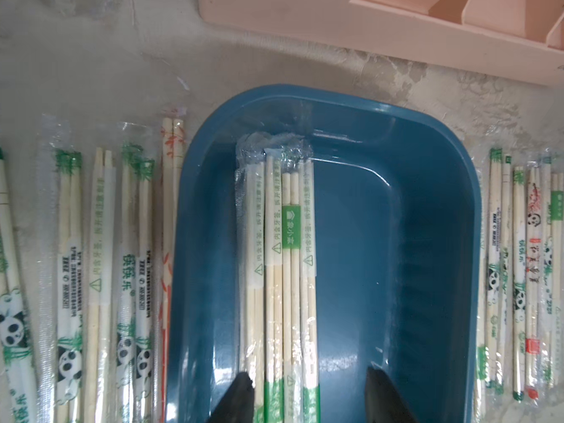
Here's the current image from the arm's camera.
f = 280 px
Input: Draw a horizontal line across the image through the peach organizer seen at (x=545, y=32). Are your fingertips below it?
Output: Yes.
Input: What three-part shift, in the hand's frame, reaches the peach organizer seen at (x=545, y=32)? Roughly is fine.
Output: About 17 cm to the right, 11 cm up and 18 cm forward.
